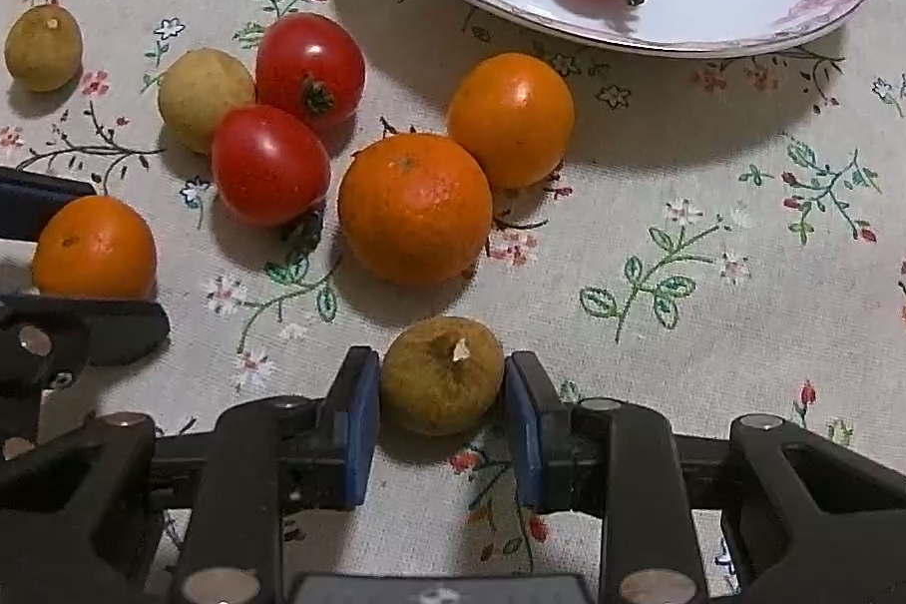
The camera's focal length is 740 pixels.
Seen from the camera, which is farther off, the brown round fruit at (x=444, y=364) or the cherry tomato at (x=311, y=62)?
That would be the cherry tomato.

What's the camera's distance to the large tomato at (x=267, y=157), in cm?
The depth is 17.1 centimetres.

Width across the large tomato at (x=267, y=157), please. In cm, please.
2.9 centimetres

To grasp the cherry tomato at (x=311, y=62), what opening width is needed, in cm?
I'd estimate 2.9 centimetres.

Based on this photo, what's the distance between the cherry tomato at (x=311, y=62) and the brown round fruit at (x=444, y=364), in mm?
About 87 millimetres.

